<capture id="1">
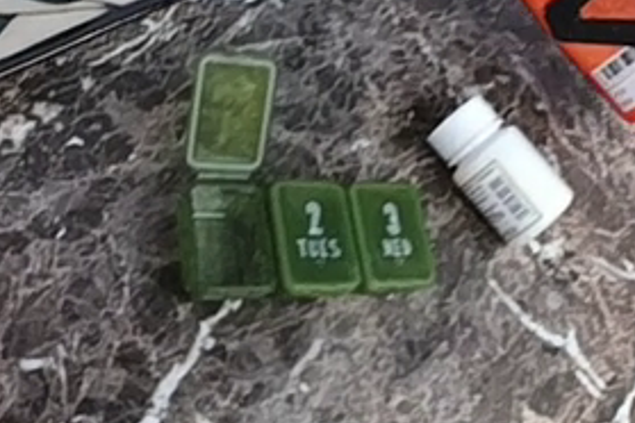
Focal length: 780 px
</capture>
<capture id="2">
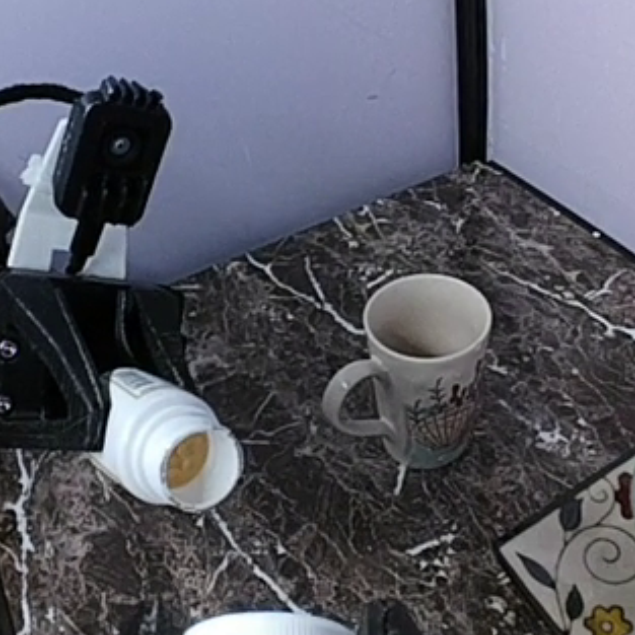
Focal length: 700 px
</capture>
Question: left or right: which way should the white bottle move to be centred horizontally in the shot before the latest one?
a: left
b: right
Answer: a

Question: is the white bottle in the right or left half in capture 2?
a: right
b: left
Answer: b

